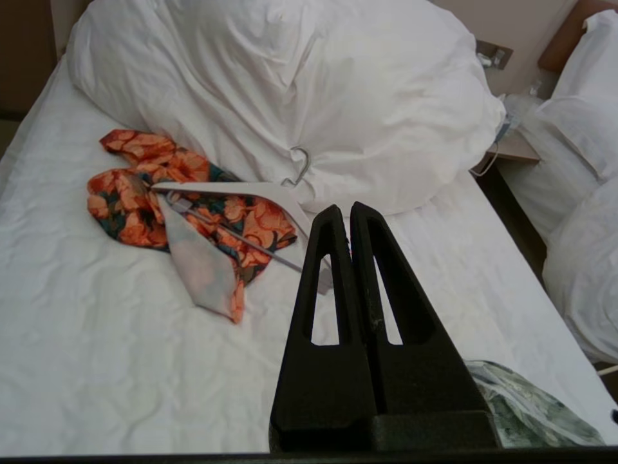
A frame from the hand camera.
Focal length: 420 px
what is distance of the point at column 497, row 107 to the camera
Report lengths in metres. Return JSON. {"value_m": 1.149}
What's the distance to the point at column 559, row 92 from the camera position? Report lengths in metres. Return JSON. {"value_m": 1.762}
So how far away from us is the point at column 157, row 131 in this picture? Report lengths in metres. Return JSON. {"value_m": 0.895}
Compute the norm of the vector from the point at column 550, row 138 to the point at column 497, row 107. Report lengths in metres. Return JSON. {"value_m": 0.628}
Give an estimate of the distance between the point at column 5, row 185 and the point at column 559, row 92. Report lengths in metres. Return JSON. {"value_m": 1.969}
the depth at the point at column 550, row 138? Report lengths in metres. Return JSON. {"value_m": 1.618}
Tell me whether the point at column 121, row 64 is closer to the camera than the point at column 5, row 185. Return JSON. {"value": false}
